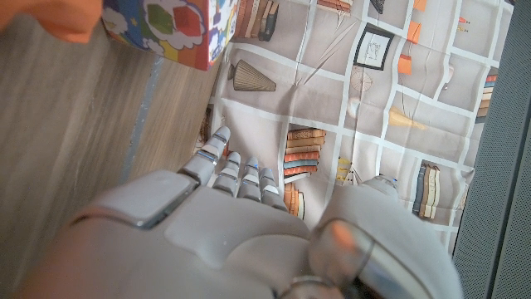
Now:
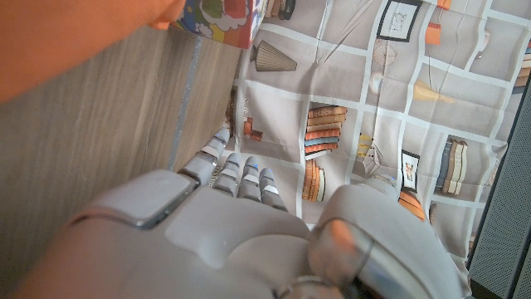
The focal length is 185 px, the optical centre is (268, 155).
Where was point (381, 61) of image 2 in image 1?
[358, 87]
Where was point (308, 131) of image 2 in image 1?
[287, 153]
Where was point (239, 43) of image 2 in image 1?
[196, 64]
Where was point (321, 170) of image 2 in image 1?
[300, 194]
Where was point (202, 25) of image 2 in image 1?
[151, 41]
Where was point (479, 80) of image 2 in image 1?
[446, 109]
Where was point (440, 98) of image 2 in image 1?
[413, 124]
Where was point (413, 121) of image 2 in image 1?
[389, 146]
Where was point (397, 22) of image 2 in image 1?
[371, 51]
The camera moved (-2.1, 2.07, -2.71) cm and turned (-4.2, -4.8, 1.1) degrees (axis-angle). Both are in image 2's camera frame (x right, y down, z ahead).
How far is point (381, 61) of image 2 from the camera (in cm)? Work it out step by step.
Same point in image 1: (358, 87)
Lens distortion: small, but non-square pixels can throw off triangulation
Estimated depth ~ 53.3 cm
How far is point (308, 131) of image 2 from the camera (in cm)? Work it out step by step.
Same point in image 1: (287, 153)
Lens distortion: small
Without the rotation = (287, 153) rotated by (4.2, 4.8, -1.1) degrees = (303, 139)
Shift in y = 139 - 131 = 8 px, too small to triangulate
Estimated depth ~ 55.8 cm
